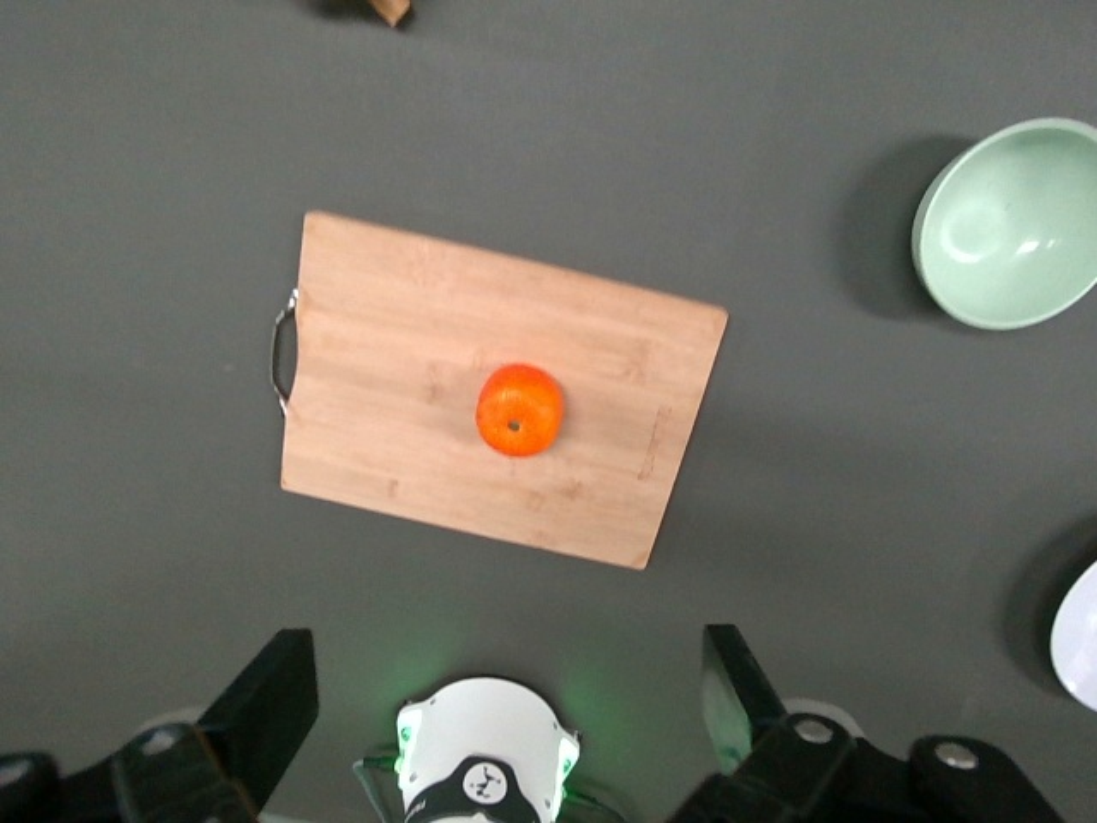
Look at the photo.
Q1. Which would leave more of the scene visible when the robot holds it up to its camera, the orange @ (520, 407) or the wooden cutting board @ (408, 318)?
A1. The orange.

Q2. If a gripper can open just wide enough to grasp the orange @ (520, 407), can it open wide enough to grasp the wooden cutting board @ (408, 318)?
A2. No.

